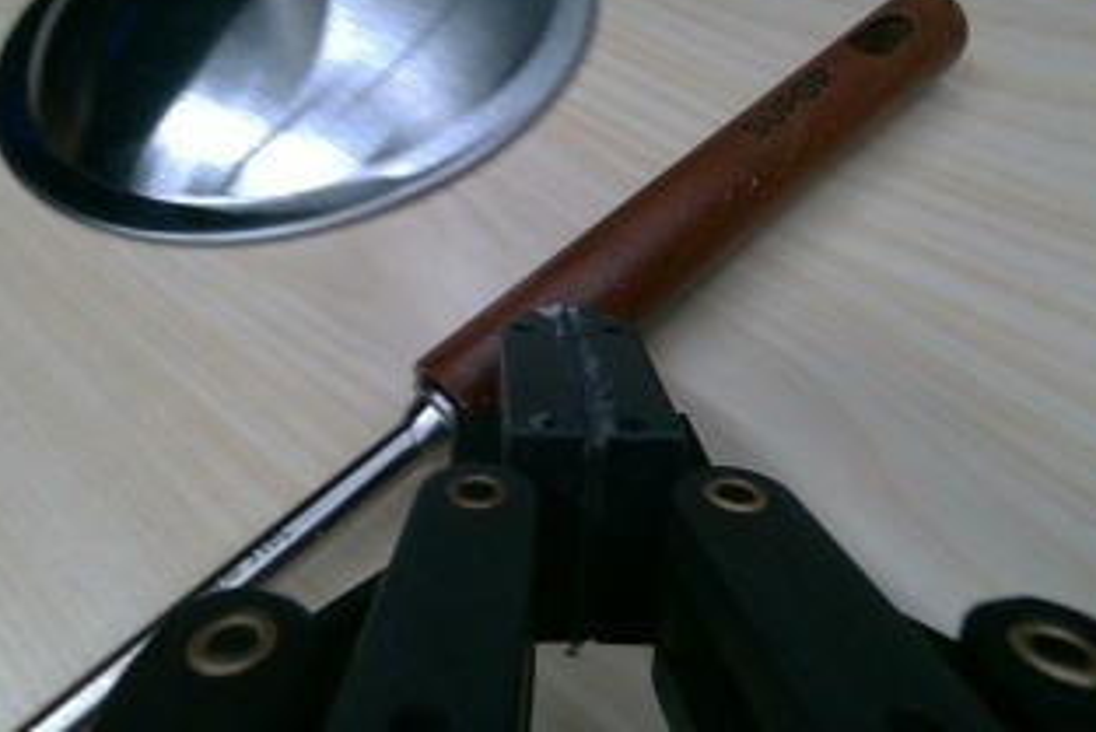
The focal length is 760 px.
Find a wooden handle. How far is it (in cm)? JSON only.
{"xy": [642, 253], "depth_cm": 10.5}
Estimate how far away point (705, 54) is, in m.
0.164
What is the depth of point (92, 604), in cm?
11.2
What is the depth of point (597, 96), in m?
0.161
